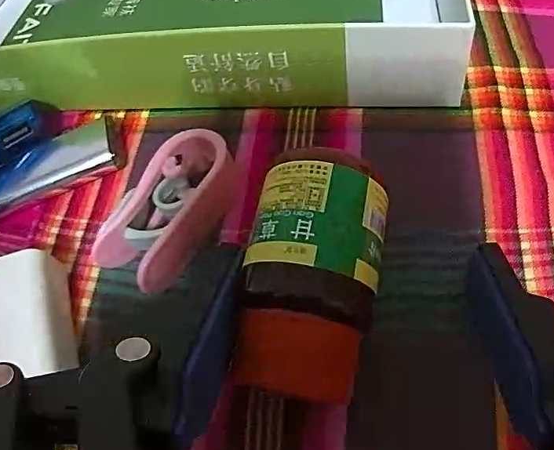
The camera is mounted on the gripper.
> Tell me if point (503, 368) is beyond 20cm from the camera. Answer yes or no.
no
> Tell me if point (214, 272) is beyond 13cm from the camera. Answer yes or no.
no
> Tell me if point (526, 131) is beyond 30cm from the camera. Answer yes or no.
no
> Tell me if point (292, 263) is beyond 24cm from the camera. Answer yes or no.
no
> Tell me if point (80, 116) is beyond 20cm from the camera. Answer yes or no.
no
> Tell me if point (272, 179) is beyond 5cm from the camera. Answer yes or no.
yes
